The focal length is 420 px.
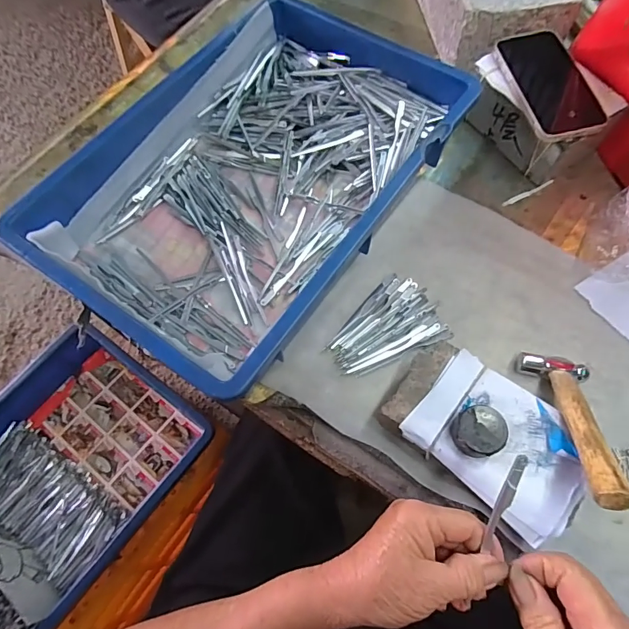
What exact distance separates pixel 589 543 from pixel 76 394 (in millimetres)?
695

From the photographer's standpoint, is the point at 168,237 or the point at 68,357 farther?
the point at 68,357

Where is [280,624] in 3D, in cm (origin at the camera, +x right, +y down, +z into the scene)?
(-2.0, 18.2, 23.6)

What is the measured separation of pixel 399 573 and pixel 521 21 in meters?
0.584

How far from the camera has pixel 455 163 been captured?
514mm

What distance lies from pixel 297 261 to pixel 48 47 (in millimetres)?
1358

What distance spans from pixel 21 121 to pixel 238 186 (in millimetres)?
1084

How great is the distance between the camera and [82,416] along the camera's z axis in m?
0.657

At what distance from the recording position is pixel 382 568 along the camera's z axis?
237 millimetres

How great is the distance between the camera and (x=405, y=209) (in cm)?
48.6

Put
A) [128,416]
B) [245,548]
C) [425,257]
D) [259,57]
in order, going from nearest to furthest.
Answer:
[245,548] < [425,257] < [259,57] < [128,416]

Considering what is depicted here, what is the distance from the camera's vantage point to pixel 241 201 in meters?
0.482

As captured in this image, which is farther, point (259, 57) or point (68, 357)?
point (68, 357)

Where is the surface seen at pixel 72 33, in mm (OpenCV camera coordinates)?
(-716, -824, 1326)

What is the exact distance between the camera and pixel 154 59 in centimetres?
60.7

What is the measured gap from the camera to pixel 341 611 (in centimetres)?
23.6

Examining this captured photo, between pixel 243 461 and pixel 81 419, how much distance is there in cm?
35.5

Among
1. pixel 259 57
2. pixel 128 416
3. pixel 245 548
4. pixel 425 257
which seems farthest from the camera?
pixel 128 416

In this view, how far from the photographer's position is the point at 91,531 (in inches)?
21.90

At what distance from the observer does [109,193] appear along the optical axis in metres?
0.464

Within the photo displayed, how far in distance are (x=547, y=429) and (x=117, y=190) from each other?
47.9 cm

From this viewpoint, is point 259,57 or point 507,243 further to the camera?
point 259,57

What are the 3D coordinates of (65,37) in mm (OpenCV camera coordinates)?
(-732, -809, 1320)
